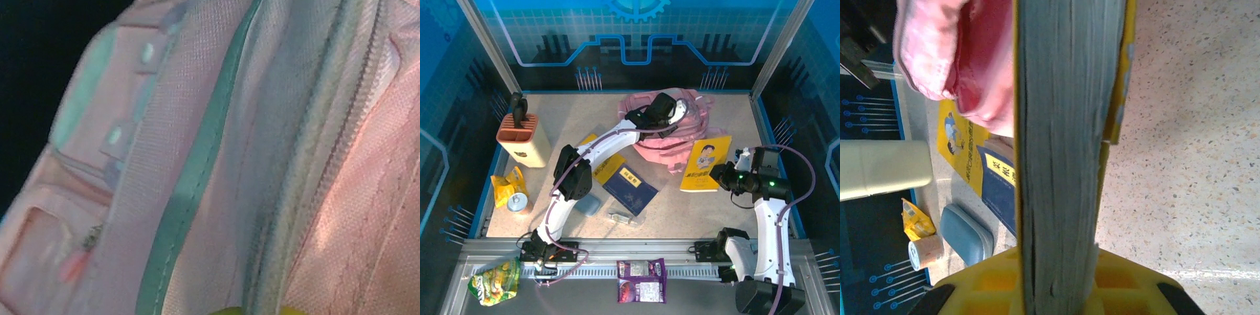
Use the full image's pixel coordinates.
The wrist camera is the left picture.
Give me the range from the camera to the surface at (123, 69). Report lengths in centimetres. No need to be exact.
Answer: Its depth is about 33 cm.
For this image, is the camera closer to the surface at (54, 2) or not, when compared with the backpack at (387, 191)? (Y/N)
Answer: N.
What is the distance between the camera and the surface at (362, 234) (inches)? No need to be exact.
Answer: Approximately 4 in.
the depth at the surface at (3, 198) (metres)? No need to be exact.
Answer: Approximately 0.44 m.
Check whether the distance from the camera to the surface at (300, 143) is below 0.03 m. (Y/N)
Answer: N.
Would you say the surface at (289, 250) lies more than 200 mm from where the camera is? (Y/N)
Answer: N.
